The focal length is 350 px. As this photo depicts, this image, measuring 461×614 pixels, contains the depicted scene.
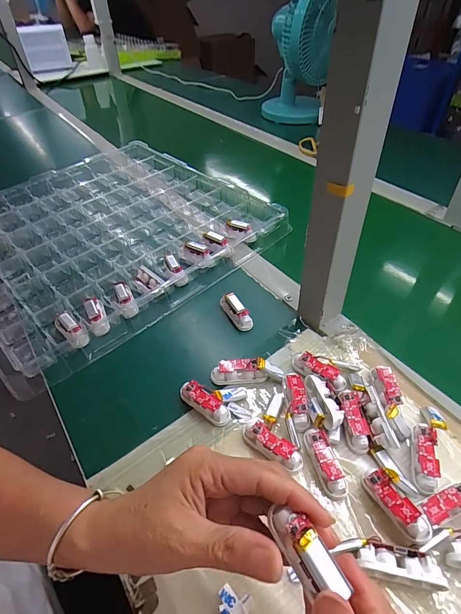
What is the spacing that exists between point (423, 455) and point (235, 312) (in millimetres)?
245

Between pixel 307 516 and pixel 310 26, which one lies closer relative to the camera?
pixel 307 516

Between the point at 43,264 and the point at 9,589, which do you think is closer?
the point at 9,589

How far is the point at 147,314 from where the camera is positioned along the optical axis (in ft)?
1.549

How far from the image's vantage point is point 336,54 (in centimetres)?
27.2

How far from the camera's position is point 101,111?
1.797 meters

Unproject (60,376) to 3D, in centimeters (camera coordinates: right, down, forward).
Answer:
(-19.5, 8.0, 40.6)

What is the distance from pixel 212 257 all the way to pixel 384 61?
0.321m

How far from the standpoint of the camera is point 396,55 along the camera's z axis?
0.262 m

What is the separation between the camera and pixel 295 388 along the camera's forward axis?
36.4 centimetres

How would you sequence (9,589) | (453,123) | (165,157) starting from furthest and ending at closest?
(453,123)
(165,157)
(9,589)

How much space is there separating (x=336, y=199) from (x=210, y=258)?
23.6cm

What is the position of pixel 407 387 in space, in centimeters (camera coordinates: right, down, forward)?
(19.0, 8.7, 38.0)

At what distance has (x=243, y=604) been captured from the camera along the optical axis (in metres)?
0.258

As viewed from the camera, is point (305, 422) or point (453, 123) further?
point (453, 123)

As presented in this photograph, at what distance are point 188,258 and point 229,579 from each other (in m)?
0.404

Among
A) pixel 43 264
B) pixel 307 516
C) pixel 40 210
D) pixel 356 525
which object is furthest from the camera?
pixel 40 210

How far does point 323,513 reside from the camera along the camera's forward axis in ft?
0.656

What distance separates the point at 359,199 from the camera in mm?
332

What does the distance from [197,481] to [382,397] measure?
0.757ft

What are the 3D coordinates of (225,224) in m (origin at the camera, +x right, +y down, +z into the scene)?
(-0.008, -0.135, 0.579)

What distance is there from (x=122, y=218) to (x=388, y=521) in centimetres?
58.2

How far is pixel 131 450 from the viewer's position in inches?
13.58
